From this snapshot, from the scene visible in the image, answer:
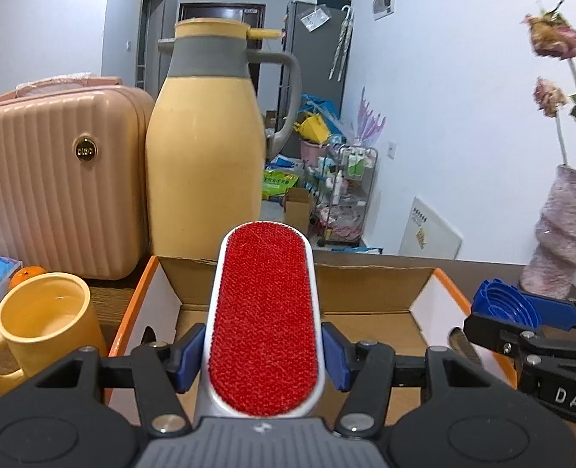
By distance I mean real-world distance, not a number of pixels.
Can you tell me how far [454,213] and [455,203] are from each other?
0.039m

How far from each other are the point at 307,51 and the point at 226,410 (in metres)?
2.925

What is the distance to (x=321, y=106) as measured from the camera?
7.713 feet

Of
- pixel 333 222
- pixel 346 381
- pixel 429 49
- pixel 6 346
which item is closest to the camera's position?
pixel 346 381

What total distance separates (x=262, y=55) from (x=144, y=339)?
11.99 inches

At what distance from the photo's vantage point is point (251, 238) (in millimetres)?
182

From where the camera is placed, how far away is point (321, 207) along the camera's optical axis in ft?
7.205

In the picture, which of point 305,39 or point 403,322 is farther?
point 305,39

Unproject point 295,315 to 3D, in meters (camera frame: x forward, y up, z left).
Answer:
(0.141, -0.036, -0.004)

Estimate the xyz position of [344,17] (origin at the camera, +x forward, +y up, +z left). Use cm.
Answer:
(236.3, 192.2, -53.1)

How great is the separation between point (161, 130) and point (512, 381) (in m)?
0.410

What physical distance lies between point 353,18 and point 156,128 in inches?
110.09

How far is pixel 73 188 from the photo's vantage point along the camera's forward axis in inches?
11.49

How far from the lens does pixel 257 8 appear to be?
3611 millimetres

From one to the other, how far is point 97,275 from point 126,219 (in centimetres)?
8.9

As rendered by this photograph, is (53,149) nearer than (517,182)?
Yes

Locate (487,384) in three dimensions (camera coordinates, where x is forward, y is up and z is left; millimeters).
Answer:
(70, -40, -56)

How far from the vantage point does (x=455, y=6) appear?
976mm

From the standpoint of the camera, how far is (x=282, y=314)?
0.141 m

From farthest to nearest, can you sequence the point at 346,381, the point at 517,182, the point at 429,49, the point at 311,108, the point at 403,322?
the point at 311,108 → the point at 429,49 → the point at 517,182 → the point at 403,322 → the point at 346,381

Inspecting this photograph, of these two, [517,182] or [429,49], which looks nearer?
[517,182]

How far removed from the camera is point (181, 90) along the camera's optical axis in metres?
0.288

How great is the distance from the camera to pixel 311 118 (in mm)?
2448
